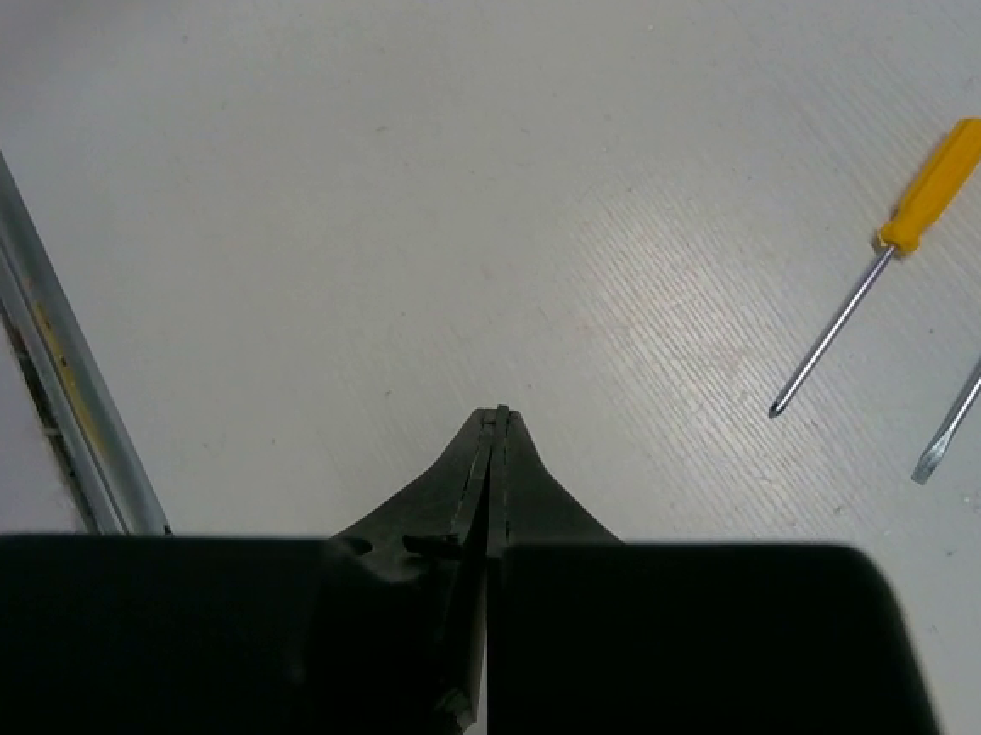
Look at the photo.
remaining gripper advance to the metal rail located at (x=58, y=384) (cm): 13.4
the metal rail located at (x=58, y=384) left/right of gripper: left
